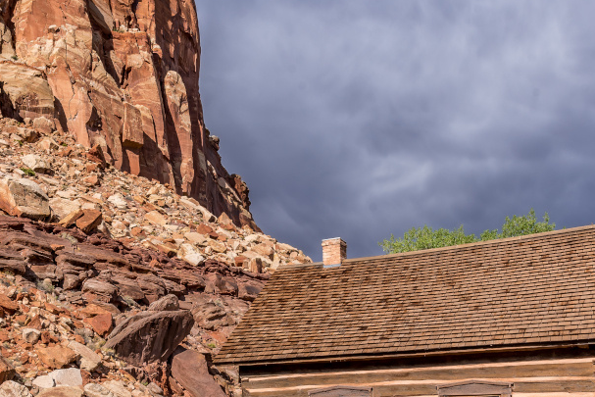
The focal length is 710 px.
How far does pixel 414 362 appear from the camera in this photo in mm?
11801

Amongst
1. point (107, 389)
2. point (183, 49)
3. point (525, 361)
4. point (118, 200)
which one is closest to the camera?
point (525, 361)

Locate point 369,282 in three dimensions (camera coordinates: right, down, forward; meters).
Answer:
(1.45, 1.75, 14.62)

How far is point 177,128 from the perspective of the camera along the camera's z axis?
5449cm

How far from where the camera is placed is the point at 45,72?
43.9m

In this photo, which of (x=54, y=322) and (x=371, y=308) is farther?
(x=54, y=322)

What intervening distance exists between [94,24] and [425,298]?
42371 mm

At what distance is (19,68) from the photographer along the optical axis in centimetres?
4239

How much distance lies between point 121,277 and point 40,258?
3146 mm

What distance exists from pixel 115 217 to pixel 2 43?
15.2m

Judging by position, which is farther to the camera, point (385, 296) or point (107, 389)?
point (107, 389)

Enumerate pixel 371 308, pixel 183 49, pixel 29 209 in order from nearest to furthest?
pixel 371 308, pixel 29 209, pixel 183 49

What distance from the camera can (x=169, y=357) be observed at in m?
23.4

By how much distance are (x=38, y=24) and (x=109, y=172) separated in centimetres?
1128

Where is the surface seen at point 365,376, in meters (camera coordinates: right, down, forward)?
(1.15, 3.07, 12.08)

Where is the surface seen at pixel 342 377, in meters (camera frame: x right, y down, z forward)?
(0.78, 3.13, 12.25)

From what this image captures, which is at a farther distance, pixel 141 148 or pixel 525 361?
pixel 141 148

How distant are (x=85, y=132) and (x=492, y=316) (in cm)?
3585

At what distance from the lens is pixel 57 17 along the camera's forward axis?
4640 centimetres

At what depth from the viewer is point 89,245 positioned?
98.3 feet

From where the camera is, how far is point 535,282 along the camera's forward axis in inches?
500

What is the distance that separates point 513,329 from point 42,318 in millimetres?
15591

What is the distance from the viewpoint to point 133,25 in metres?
54.0
